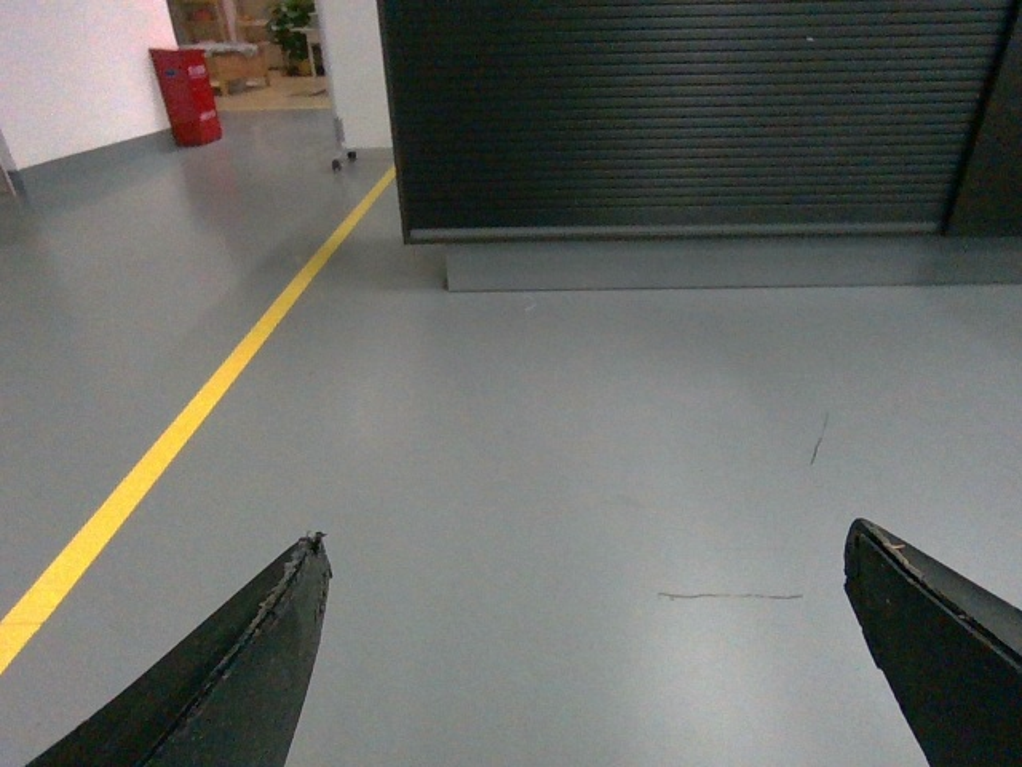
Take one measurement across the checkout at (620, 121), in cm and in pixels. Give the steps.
Actual size ~ 137.3 cm
Endpoints: (392, 121), (978, 121)
Size in pixels = 978 - 392 = 586 px
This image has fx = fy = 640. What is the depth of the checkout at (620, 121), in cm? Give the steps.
Distance from the camera = focal length * actual size / size in pixels = 640 * 137.3 / 586 = 150.0 cm
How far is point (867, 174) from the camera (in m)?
1.545
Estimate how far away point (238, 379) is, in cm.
134.3
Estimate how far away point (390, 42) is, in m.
1.384
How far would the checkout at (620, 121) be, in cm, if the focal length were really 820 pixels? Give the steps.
Distance from the camera = focal length * actual size / size in pixels = 820 * 137.3 / 586 = 192.1 cm
